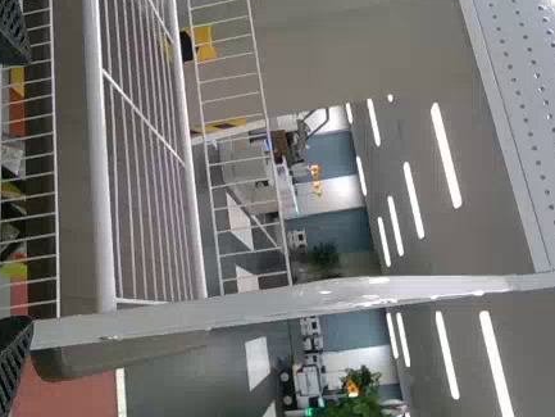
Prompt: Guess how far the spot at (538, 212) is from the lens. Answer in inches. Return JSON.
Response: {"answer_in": 21.4}

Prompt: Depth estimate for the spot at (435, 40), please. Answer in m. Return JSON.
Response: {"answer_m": 2.009}

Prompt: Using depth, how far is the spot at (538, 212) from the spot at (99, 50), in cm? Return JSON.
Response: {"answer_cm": 45.6}

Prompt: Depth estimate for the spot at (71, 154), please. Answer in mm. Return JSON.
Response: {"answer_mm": 656}

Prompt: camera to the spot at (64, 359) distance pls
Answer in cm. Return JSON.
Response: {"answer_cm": 57.1}

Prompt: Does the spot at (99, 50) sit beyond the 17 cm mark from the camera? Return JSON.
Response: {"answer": true}

